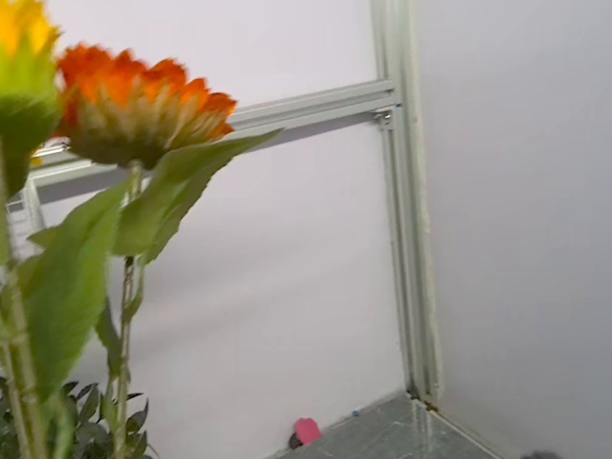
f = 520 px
* **pixel (349,385) z distance from camera:** 744 mm
* **pixel (608,146) distance to camera:** 494 mm
* **distance camera to pixel (348,381):** 742 mm
